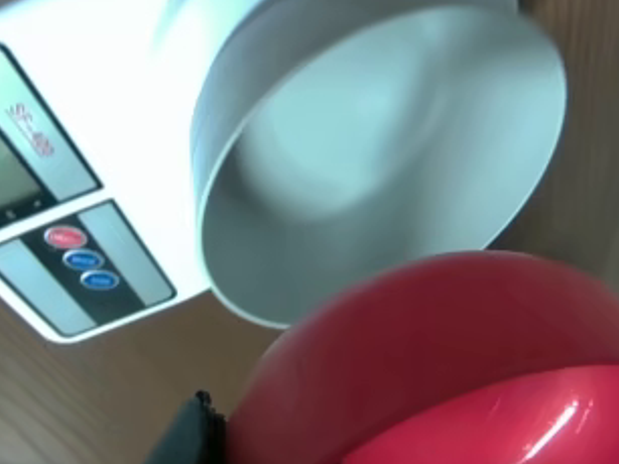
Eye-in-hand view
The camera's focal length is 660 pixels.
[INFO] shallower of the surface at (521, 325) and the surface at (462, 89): the surface at (521, 325)
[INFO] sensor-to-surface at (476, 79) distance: 218 millimetres
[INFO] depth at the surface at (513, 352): 73 millimetres
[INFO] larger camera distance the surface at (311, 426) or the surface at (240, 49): the surface at (240, 49)
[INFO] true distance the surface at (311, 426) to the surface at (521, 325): 26 millimetres
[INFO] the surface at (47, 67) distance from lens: 188 millimetres
